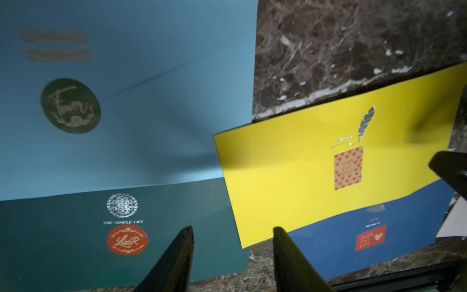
<question>Forward distance along the approach axis, fingertips to the yellow envelope at <390, 126>? Round it.</question>
<answer>Something like 7 cm.</answer>
<question>How much higher or lower than the tool line is the yellow envelope at <390, 126>, as seen by the wrist camera? Round it.</question>
<answer>4 cm up.</answer>
<question>I need to line up with the yellow envelope at <390, 126>. How far sideways? Round it.</question>
<answer>From here, 14 cm to the right.</answer>
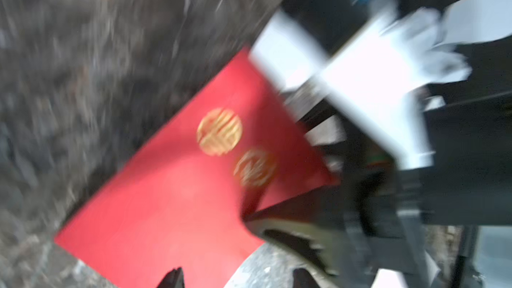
<question>Forward distance along the approach axis, fingertips to the red envelope at <230, 154>? Round it.</question>
<answer>Something like 7 cm.</answer>
<question>How much higher or lower than the tool line is the red envelope at <230, 154>, as seen by the wrist camera? Round it.</question>
<answer>1 cm up.</answer>
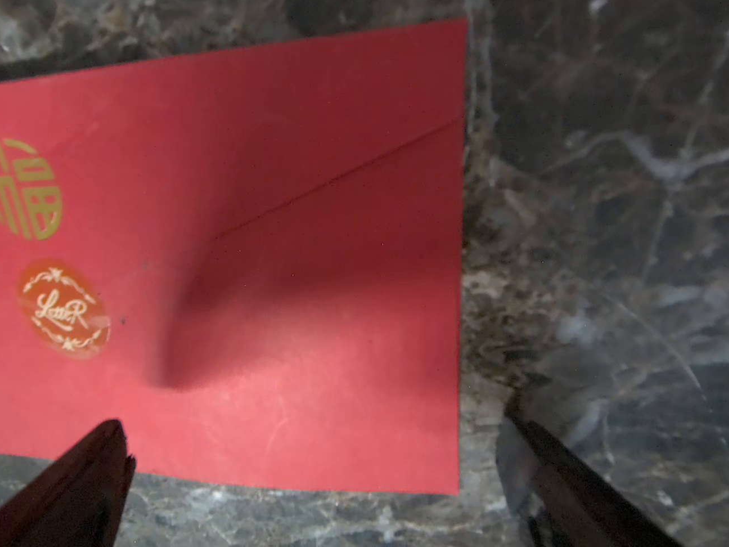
<question>Forward distance along the approach axis, fingertips to the red envelope at <162, 245>? Round it.</question>
<answer>Something like 2 cm.</answer>
<question>How much higher or lower than the tool line is the red envelope at <162, 245>, as seen by the wrist camera? Round it.</question>
<answer>4 cm up.</answer>
